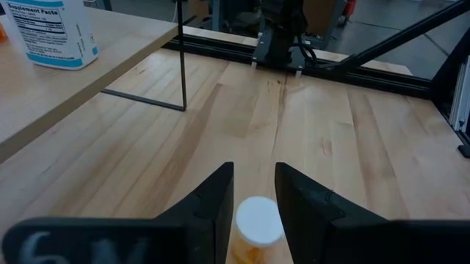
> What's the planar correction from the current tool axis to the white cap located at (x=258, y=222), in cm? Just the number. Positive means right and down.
(0.9, 8.6)
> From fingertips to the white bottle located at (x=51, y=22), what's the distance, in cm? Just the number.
20.1
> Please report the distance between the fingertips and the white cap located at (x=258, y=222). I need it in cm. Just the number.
11.1
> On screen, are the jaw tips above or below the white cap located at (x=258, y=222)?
above
